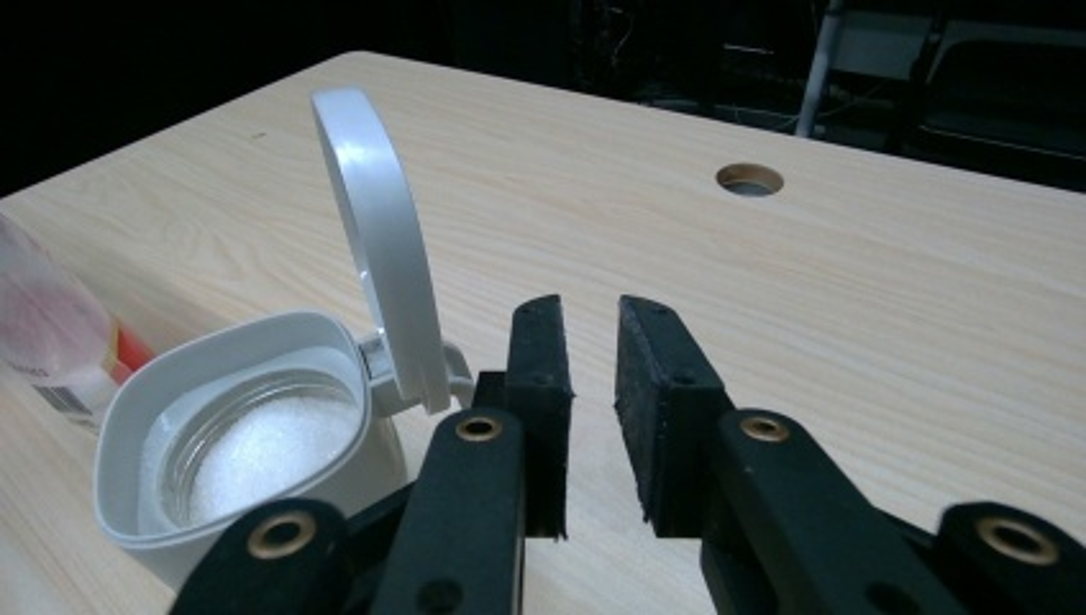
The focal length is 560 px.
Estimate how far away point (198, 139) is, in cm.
54.8
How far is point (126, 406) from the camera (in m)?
0.169
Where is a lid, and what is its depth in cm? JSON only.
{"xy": [372, 188], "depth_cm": 11.0}
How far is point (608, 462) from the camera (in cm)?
25.6
